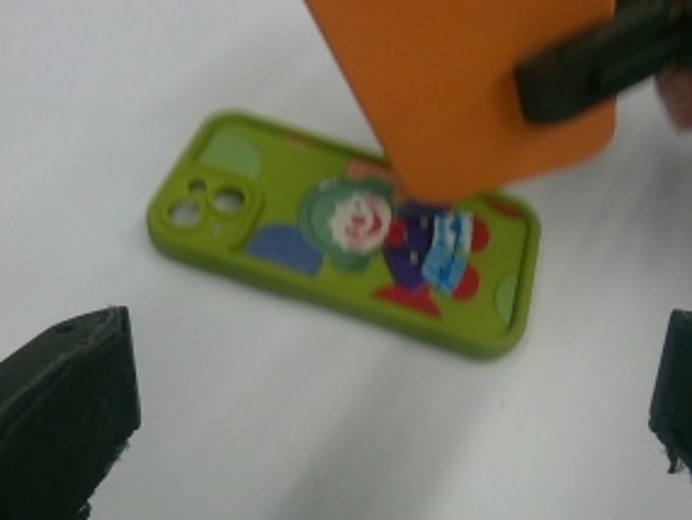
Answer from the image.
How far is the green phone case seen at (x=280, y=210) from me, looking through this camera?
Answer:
210 millimeters
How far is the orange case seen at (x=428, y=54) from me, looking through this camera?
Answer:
147 millimeters
